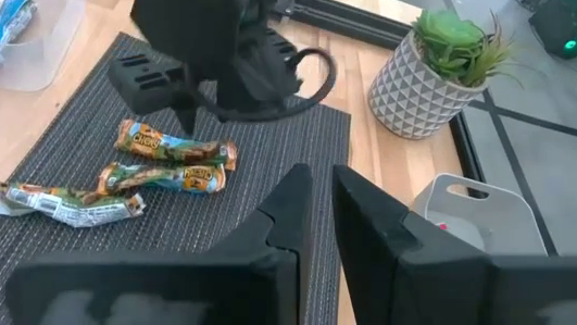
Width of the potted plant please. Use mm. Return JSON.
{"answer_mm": 122}
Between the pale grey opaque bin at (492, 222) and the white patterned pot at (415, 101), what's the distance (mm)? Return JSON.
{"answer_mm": 188}
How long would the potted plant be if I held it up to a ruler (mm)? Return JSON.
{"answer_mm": 186}
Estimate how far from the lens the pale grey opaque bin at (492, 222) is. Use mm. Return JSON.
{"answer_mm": 463}
